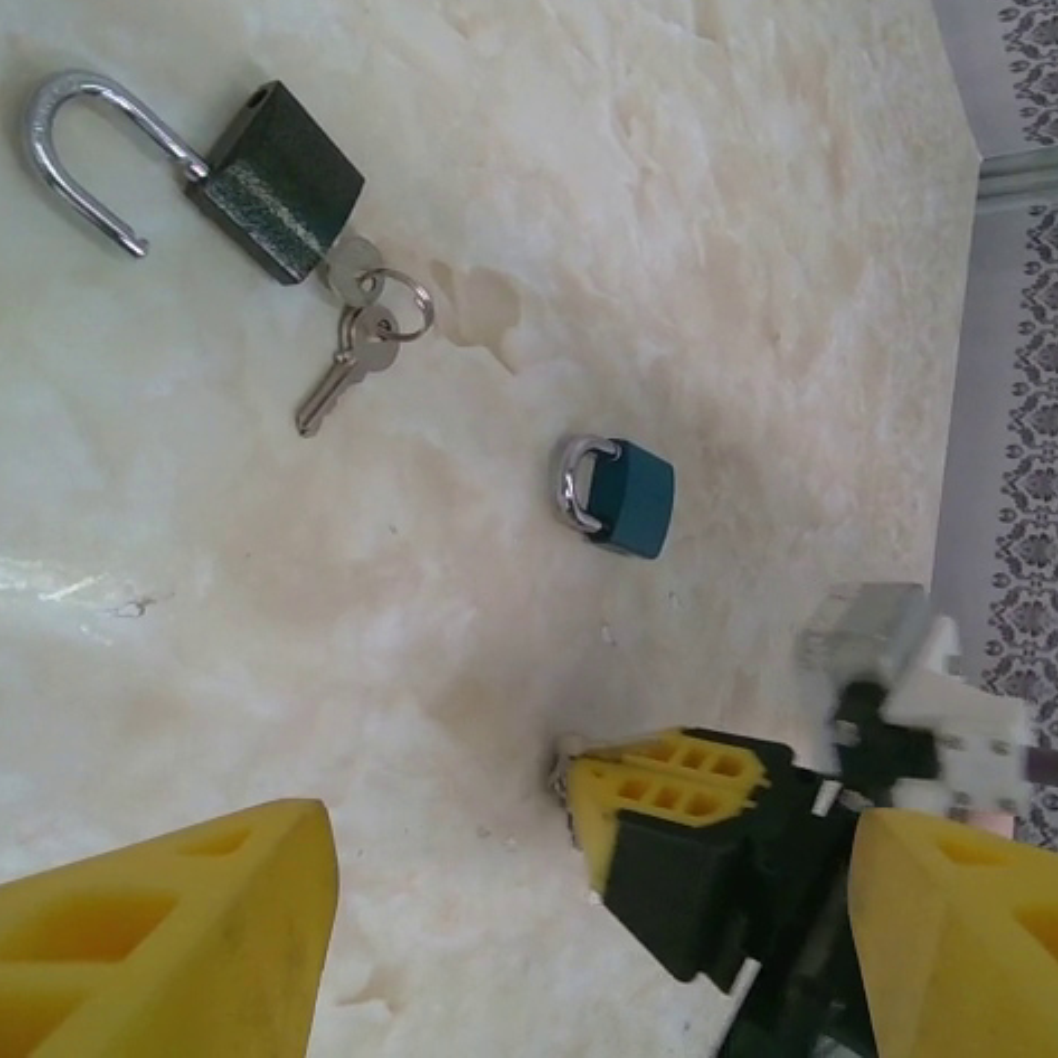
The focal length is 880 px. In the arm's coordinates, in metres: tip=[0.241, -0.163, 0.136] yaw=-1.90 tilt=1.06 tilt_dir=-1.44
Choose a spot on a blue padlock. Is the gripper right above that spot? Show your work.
Blue padlock: at (625, 515)
Where the gripper would land: (20, 691)
Error right in the picture ≈ 0.185 m
Error up in the picture ≈ 0.028 m
Picture right, in the arm's axes = (cos(yaw), sin(yaw)) = (cos(-1.90), sin(-1.90)) = (-0.323, -0.946)
Picture up, in the arm's axes = (-sin(yaw), cos(yaw)) = (0.946, -0.323)
Move = error right × picture right + error up × picture up = 0.185 × (-0.323, -0.946) + 0.028 × (0.946, -0.323) = (-0.033, -0.184) m
Goal = tip + move = (0.241, -0.163) + (-0.033, -0.184) = (0.208, -0.347) m
Distance to move = √((-0.033)² + (-0.184)²) = 0.187 m
Lined up (within 0.02 m)? 0.187 ≥ 0.02, so no
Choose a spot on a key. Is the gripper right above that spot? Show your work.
Key: at (361, 354)
Where the gripper would land: (20, 691)
Error right in the picture ≈ 0.079 m
Error up in the picture ≈ 0.070 m
Picture right, in the arm's axes = (cos(yaw), sin(yaw)) = (cos(-1.90), sin(-1.90)) = (-0.323, -0.946)
Picture up, in the arm's axes = (-sin(yaw), cos(yaw)) = (0.946, -0.323)
Move = error right × picture right + error up × picture up = 0.079 × (-0.323, -0.946) + 0.070 × (0.946, -0.323) = (0.041, -0.097) m
Goal = tip + move = (0.241, -0.163) + (0.041, -0.097) = (0.282, -0.260) m
Distance to move = √(0.041² + (-0.097)²) = 0.105 m
Lined up (within 0.02 m)? 0.105 ≥ 0.02, so no
